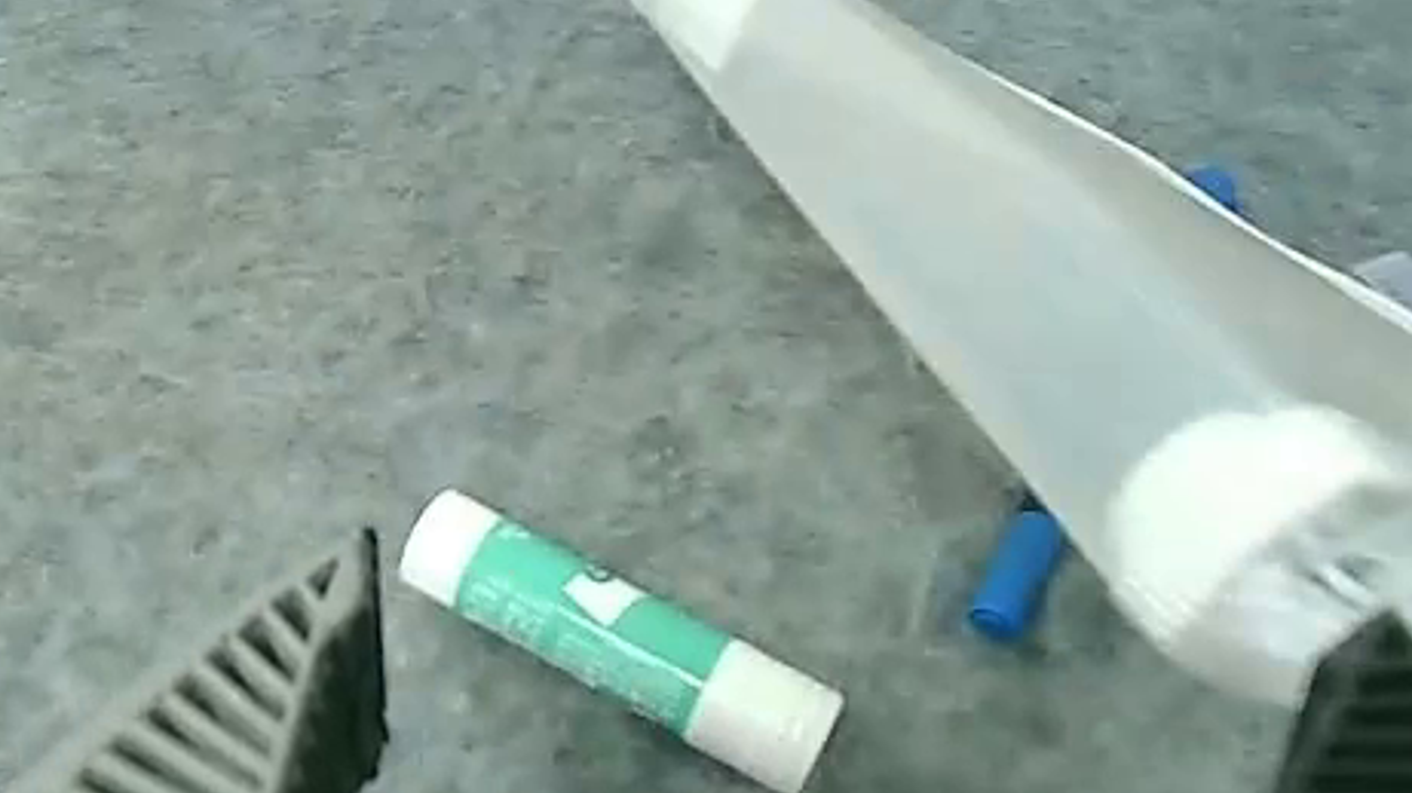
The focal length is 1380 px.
Question: In the camera's view, should the gripper head left or right to get from the glue stick located at x=632, y=647 to the blue pen located at x=1033, y=543?
A: left
B: right
Answer: B: right

Question: Would a person facing the camera see the glue stick located at x=632, y=647 to the left of the blue pen located at x=1033, y=543?
A: yes
B: no
Answer: B: no

